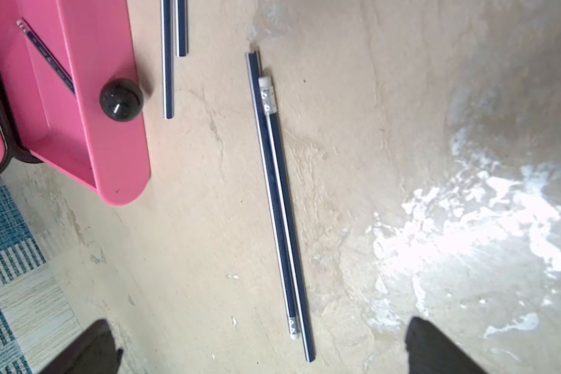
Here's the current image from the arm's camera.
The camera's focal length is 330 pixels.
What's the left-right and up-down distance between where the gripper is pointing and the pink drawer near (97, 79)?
left 12.2 cm, up 2.8 cm
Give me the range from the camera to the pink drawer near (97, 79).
approximately 24.0 cm
